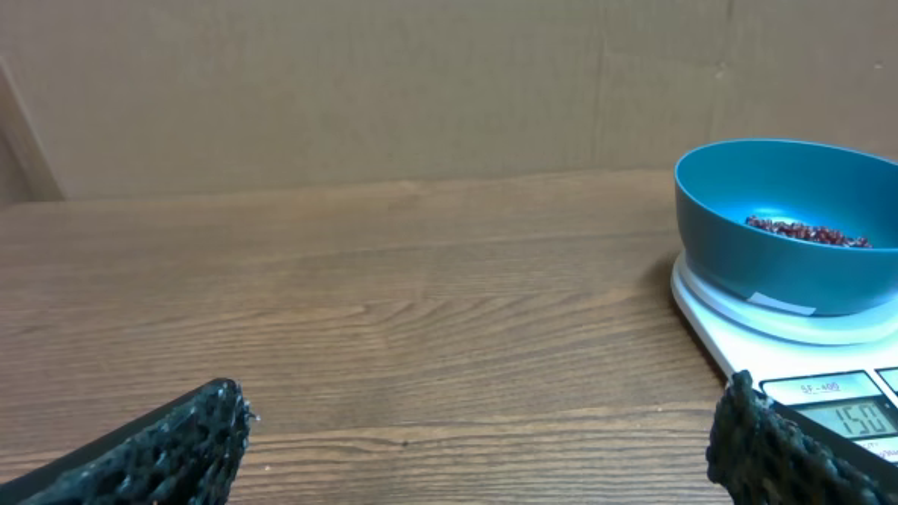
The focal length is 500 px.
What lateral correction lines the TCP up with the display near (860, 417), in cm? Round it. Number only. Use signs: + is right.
20
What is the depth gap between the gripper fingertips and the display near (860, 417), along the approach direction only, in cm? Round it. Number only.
13
